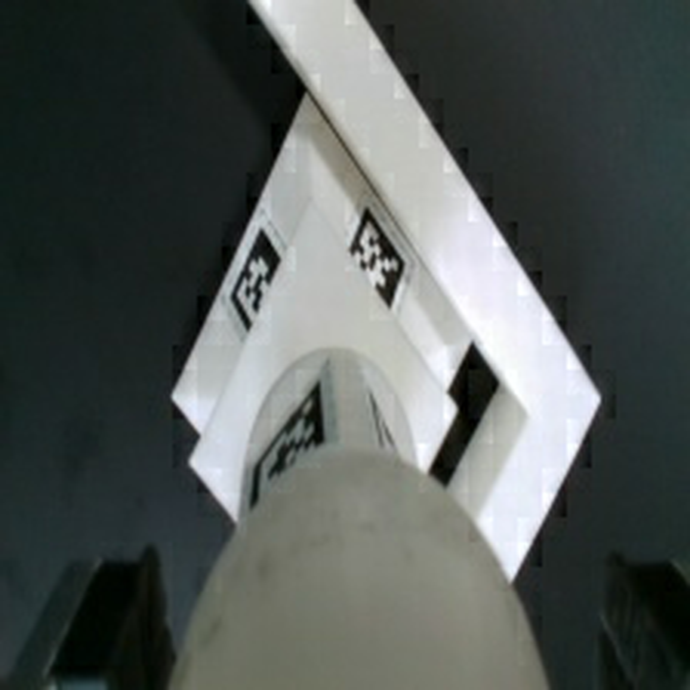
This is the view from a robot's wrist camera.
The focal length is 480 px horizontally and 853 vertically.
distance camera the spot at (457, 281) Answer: Relative to the camera, the spot at (457, 281) sits at a depth of 17.0 cm.
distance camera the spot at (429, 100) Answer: Relative to the camera, the spot at (429, 100) sits at a depth of 19.2 cm.
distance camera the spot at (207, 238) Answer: Relative to the camera, the spot at (207, 238) sits at a depth of 19.2 cm.
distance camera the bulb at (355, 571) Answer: Relative to the camera, the bulb at (355, 571) sits at a depth of 6.3 cm.
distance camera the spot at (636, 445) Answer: Relative to the camera, the spot at (636, 445) sits at a depth of 21.1 cm.
